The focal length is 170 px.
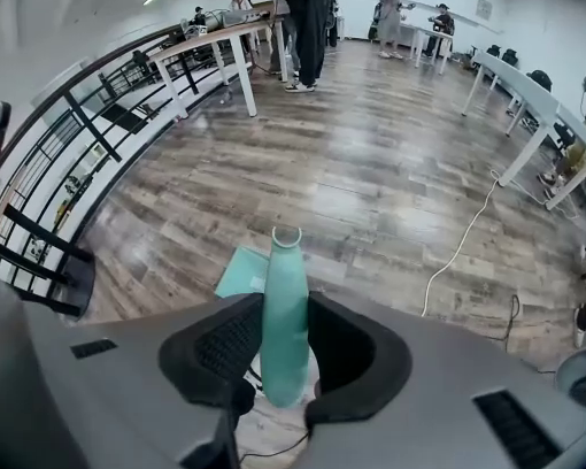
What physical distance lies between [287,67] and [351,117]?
62.79 inches

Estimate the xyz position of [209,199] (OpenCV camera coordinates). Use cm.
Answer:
(-49.3, -19.8, 94.5)

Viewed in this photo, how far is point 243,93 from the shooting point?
1.566 meters

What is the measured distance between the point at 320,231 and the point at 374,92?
1759 millimetres

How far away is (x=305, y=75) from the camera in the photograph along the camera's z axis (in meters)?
1.274

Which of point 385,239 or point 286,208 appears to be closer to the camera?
point 385,239

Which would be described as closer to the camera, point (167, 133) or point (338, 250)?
point (338, 250)

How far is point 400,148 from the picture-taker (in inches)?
39.63

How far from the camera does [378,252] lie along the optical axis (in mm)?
754

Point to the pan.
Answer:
(240,274)

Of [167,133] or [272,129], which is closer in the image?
[272,129]

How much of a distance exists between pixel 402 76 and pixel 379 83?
0.711 metres

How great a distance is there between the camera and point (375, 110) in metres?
1.223

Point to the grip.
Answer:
(284, 308)

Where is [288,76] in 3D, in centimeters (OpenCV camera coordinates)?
(-3.3, -199.1, 166.2)

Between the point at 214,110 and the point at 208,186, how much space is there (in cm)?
113.9

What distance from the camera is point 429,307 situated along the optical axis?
2.081ft

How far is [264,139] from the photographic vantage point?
1.139 m

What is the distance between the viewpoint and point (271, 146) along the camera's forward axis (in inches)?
43.13
